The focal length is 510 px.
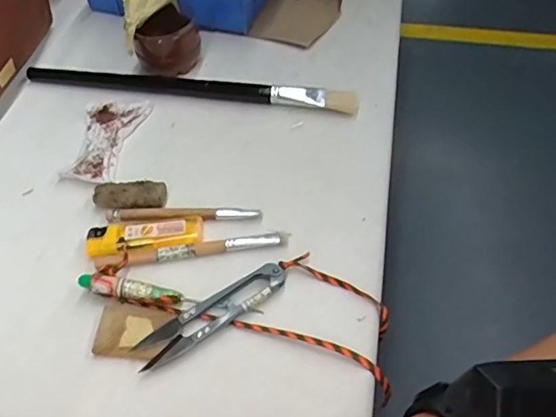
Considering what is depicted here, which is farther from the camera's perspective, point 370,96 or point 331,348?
point 370,96

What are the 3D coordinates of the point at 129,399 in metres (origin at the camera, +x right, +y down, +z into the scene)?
(-0.084, 0.108, 0.290)

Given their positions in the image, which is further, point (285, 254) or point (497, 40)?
point (497, 40)

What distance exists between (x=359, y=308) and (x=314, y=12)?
34.6 cm

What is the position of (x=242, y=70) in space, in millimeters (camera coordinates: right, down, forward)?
(-34, -131, 486)

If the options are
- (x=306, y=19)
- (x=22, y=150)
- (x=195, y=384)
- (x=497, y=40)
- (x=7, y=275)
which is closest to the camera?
(x=195, y=384)

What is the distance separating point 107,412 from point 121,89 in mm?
283

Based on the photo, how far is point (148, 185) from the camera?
381mm

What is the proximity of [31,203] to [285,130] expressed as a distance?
0.210m

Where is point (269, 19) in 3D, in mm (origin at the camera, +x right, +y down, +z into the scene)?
(-9, -207, 558)

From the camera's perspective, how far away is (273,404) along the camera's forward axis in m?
0.292

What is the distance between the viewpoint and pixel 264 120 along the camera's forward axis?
0.442 m

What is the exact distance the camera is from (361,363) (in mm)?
300

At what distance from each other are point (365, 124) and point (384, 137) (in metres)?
0.020

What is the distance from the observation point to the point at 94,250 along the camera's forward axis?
13.77 inches

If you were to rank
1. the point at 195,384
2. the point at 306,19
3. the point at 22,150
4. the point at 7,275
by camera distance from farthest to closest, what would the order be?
the point at 306,19, the point at 22,150, the point at 7,275, the point at 195,384

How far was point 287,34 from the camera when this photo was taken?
531 millimetres

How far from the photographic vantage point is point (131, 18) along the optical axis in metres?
0.436

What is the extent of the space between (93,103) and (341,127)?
218 mm

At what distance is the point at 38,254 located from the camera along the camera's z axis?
1.186ft

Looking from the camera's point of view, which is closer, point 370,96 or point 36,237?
point 36,237

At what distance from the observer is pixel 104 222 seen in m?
0.370

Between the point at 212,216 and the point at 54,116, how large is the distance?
182 mm
